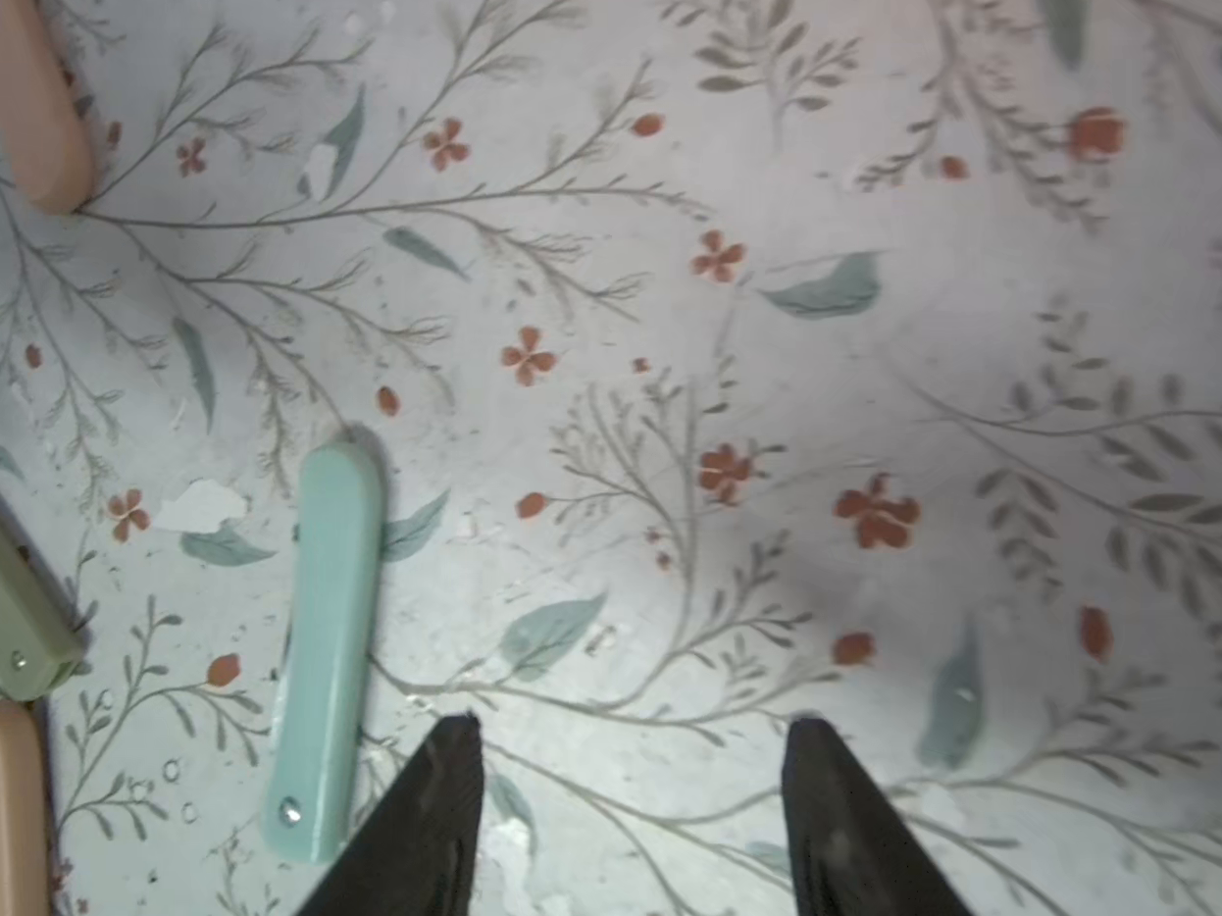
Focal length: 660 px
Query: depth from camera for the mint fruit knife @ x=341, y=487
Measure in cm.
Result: ~17.5 cm
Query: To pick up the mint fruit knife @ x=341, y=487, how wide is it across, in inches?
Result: ~0.8 in
